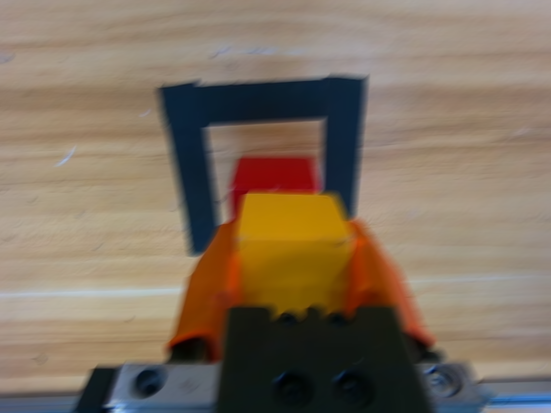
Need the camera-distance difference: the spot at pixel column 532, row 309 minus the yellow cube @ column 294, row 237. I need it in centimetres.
Just about 13.3 cm.

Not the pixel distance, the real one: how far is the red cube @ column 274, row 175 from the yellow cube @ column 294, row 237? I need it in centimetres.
5.9 cm or so.

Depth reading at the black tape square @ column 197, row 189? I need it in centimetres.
Approximately 19.4 cm.

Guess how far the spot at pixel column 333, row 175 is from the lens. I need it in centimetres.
Around 19.0 cm.

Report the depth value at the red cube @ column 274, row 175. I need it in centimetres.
It's about 16.3 cm away.

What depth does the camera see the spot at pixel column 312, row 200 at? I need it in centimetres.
Maybe 13.1 cm.

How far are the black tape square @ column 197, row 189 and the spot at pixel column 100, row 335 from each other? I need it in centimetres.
Straight line: 15.0 cm.

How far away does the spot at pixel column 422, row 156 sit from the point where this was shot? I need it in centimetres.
Estimated at 18.5 cm.

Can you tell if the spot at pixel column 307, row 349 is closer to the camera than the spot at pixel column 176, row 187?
yes

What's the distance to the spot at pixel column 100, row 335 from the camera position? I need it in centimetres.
About 25.4 cm.

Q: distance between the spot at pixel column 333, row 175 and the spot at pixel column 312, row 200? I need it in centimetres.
Straight line: 6.4 cm.

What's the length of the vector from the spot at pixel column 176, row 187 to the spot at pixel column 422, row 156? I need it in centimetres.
~13.8 cm

